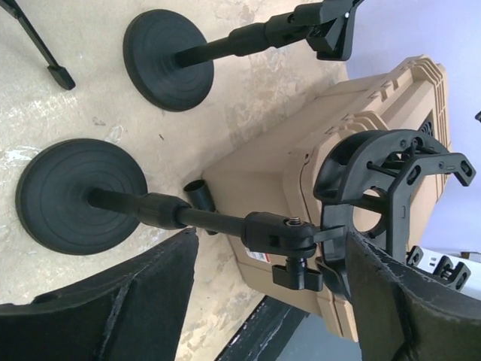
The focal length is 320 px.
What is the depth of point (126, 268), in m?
0.10
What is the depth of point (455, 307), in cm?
6.7
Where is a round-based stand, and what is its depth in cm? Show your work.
Location: (79, 165)
Endpoints: (65, 253), (95, 140)
Span in the image = sqrt((95 - 65)**2 + (253 - 140)**2) = 117 px
True span ~ 10.5 cm
Distance from the camera = focal length * true span / span in the image = 320 * 10.5 / 117 = 28.7 cm
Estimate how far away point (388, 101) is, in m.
0.42
